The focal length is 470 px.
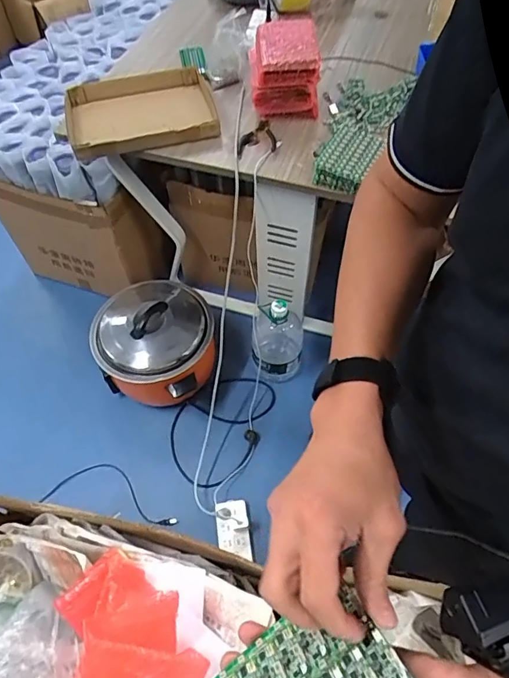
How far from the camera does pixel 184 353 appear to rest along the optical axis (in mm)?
1464

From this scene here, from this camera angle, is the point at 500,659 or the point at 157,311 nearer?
the point at 500,659

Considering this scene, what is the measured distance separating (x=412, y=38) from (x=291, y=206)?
31.33 inches

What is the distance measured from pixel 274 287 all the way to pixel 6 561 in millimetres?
1074

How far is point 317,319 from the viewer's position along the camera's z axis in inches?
73.78

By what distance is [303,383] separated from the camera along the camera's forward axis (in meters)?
1.707

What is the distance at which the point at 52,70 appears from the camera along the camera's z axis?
1.662m

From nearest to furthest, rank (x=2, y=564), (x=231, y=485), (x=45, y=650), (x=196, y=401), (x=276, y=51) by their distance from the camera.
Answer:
(x=45, y=650) < (x=2, y=564) < (x=276, y=51) < (x=231, y=485) < (x=196, y=401)

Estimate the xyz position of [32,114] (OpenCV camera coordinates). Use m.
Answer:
(-0.711, -0.719, 1.491)

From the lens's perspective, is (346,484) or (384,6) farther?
(384,6)

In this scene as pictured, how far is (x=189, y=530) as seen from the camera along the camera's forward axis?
140.2cm

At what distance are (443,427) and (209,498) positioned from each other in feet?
3.812

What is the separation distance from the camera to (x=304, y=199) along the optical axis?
121.1cm

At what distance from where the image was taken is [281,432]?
5.284 feet

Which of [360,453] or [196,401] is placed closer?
[360,453]

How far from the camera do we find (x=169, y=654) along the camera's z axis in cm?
80.9

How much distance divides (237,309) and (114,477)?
75.6 cm

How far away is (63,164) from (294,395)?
1054 millimetres

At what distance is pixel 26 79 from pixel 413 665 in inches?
75.91

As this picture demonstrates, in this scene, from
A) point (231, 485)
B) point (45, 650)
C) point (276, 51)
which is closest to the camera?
point (45, 650)

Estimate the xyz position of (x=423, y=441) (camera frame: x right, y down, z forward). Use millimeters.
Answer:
(167, 102, 462)

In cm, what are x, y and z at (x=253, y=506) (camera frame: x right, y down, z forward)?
(-0.4, 52.2, 145.3)

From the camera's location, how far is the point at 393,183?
1.390 ft
